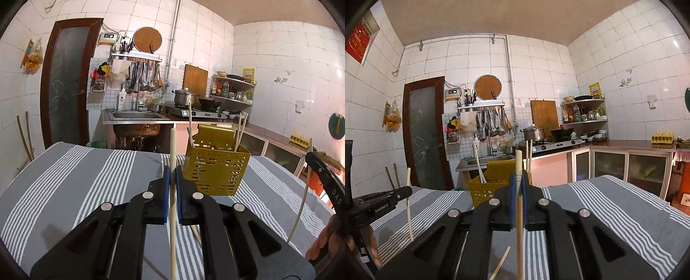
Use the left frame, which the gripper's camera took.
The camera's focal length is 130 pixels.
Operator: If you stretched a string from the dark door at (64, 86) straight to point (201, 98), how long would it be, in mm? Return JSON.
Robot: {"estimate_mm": 1678}
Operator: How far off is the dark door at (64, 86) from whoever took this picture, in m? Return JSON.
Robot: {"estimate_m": 1.037}
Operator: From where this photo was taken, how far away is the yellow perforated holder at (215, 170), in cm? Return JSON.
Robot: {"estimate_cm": 29.3}
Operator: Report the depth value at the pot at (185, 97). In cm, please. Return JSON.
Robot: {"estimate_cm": 138.8}
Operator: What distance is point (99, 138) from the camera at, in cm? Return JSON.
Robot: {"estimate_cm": 142.6}
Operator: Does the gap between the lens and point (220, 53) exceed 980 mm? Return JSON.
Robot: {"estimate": true}
